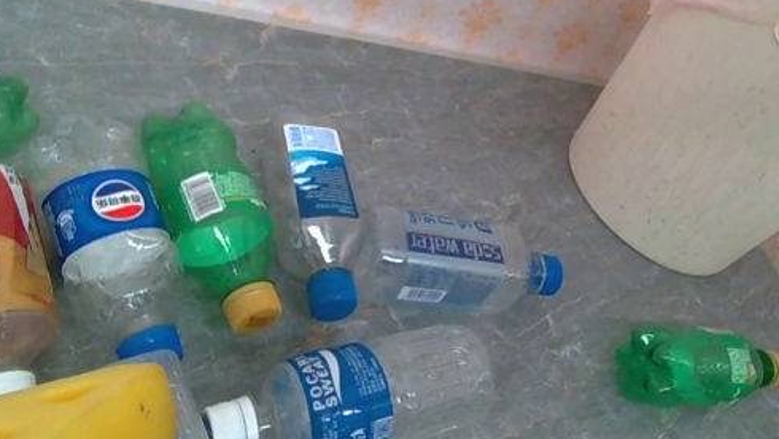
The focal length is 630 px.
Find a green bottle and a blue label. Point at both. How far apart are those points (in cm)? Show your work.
Green bottle: at (217, 220), depth ≈ 36.6 cm
Blue label: at (344, 382), depth ≈ 32.5 cm
Difference across the image ≈ 11.6 cm
Depth difference = 36.6 - 32.5 = 4.1 cm
Straight-line distance = √(difference across the image² + depth difference²) = √(11.6² + 4.1²) = 12.3 cm
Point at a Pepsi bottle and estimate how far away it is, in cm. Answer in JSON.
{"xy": [108, 236], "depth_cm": 33.2}
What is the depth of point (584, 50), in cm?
85.0
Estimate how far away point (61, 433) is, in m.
0.072
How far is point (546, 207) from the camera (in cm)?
60.8
